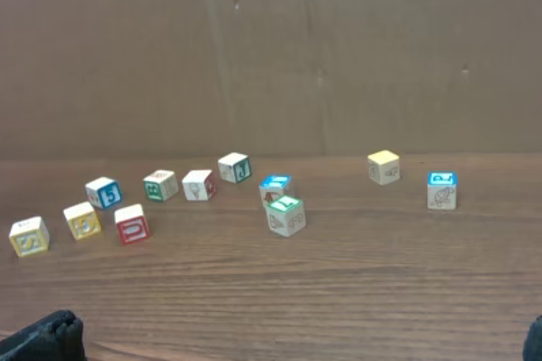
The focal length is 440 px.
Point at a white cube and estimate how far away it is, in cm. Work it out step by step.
Location: (441, 180)
Edge pixels: (442, 172), (442, 209)
Size in the image = 209 - 172 = 37 px
Actual size: about 4.0 cm
Distance = focal length * actual size / size in the image = 440 * 4.0 / 37 = 47.6 cm
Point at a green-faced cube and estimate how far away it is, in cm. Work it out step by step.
Location: (286, 217)
Edge pixels: (282, 197), (290, 234)
Size in the image = sqrt((290 - 282)^2 + (234 - 197)^2) = 38 px
Actual size: about 4.0 cm
Distance = focal length * actual size / size in the image = 440 * 4.0 / 38 = 46.3 cm
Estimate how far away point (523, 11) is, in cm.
51.0
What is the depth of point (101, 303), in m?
0.405
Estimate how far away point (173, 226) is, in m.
0.517
